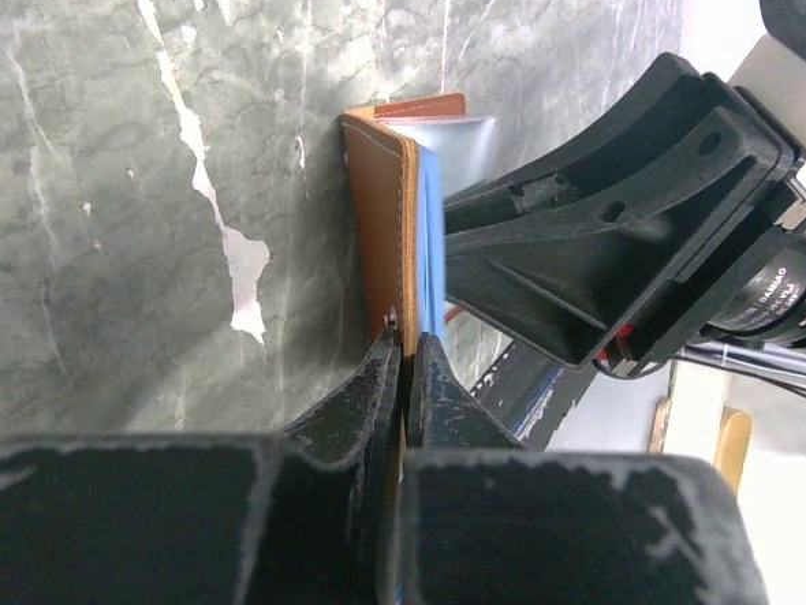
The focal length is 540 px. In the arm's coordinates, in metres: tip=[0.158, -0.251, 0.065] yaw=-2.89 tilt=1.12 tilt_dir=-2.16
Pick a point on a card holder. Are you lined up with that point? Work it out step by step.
Card holder: pixel (380, 155)
Spot straight below the gripper: (290, 314)
Gap right in the image ≈ 0.001 m
Gap up in the image ≈ 0.052 m
Image right, in the arm's axes = (cos(yaw), sin(yaw)) = (cos(-2.89), sin(-2.89)) = (-0.969, -0.249)
Image up, in the arm's axes = (-sin(yaw), cos(yaw)) = (0.249, -0.969)
Move = gap right × image right + gap up × image up = 0.001 × (-0.969, -0.249) + 0.052 × (0.249, -0.969) = (0.012, -0.051) m
Target = tip + move = (0.158, -0.251) + (0.012, -0.051) = (0.170, -0.302) m
Length of the move = √(0.012² + (-0.051)²) = 0.052 m
Lined up (within 0.02 m)? 0.052 ≥ 0.02, so no
